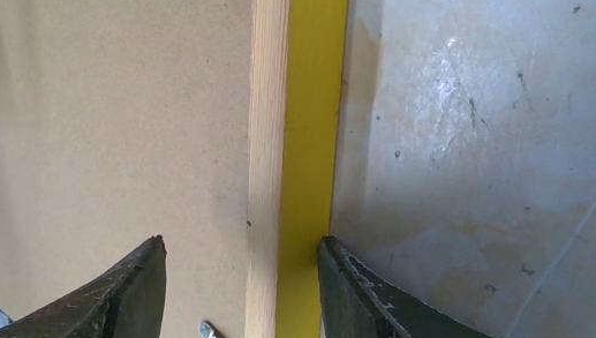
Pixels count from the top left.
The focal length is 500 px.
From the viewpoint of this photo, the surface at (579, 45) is 4 in away.
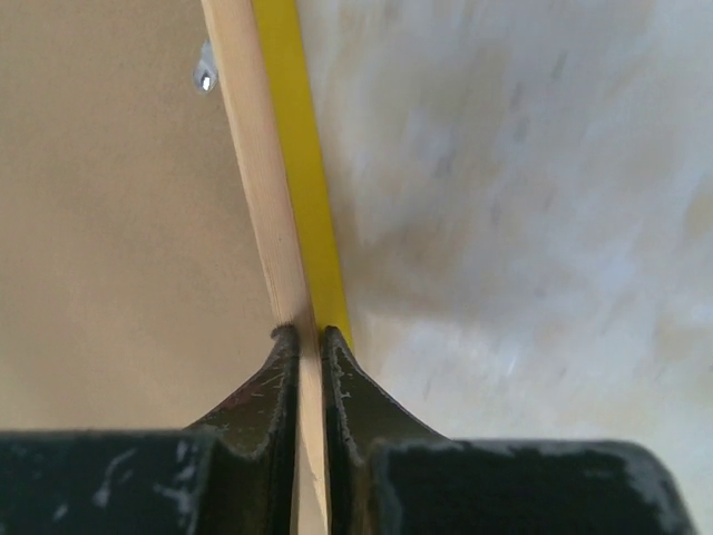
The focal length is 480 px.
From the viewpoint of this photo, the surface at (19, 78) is 7 in away.
